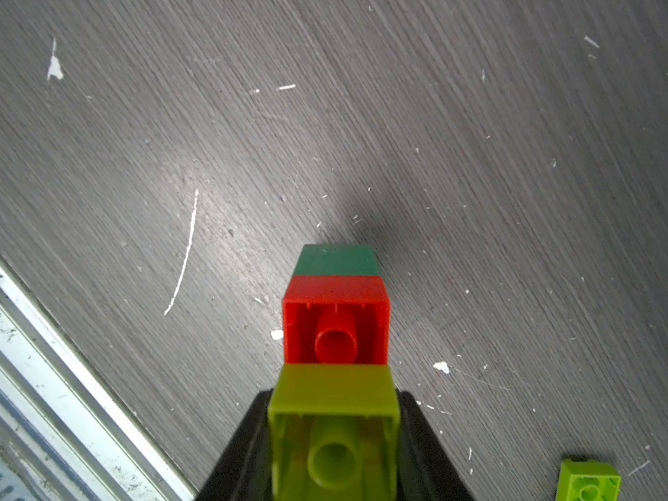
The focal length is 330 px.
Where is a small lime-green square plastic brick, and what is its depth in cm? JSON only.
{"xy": [589, 480], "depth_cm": 20.9}
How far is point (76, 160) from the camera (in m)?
0.188
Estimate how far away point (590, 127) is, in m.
0.180
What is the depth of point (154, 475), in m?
0.228
